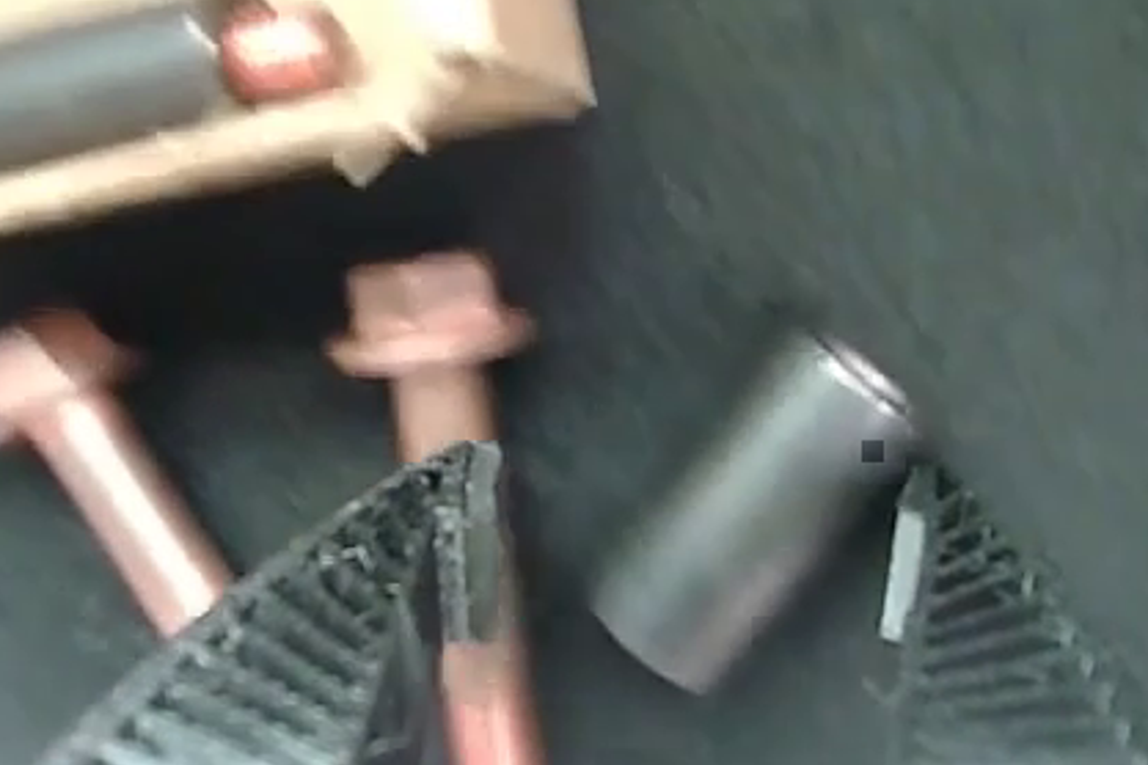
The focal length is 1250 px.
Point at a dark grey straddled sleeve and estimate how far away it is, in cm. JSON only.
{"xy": [752, 507], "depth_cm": 12.4}
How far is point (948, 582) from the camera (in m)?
0.104
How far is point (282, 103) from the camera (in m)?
0.125
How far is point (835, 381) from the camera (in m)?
0.119
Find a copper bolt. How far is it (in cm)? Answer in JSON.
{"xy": [496, 747], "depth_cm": 13.1}
